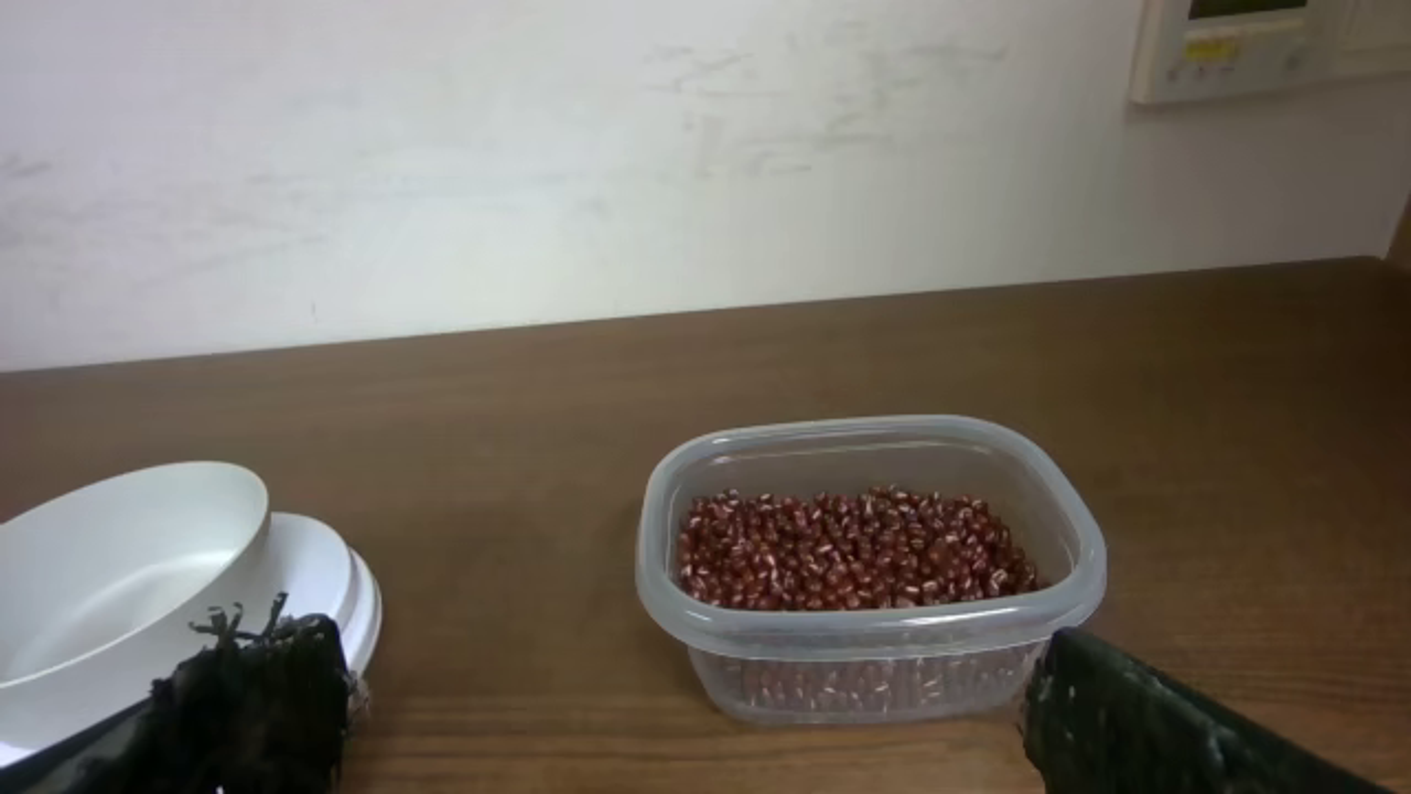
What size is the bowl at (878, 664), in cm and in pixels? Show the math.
Real size ≈ 15.4 cm
Opposite edges: (638, 583), (1105, 557)
Size in the image = √((1105 - 638)² + (583 - 557)²) = 468 px
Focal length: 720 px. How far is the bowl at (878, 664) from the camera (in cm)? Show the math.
Distance from the camera = focal length × real size / size in the image = 720 × 15.4 / 468 = 23.7 cm
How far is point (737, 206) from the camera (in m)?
0.58
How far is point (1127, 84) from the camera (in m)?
0.53
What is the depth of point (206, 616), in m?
0.25
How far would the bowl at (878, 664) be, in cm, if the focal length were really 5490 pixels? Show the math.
Distance from the camera = focal length × real size / size in the image = 5490 × 15.4 / 468 = 180.7 cm
